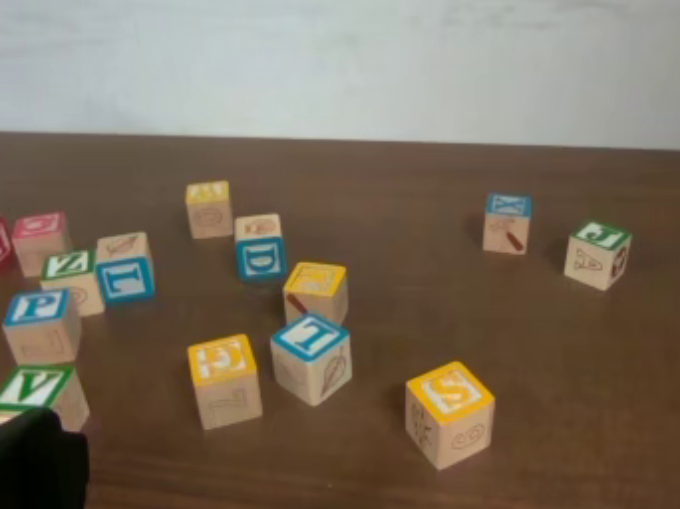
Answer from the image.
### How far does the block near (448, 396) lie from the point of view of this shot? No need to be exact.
It's 30 cm away.

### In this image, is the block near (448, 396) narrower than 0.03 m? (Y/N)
N.

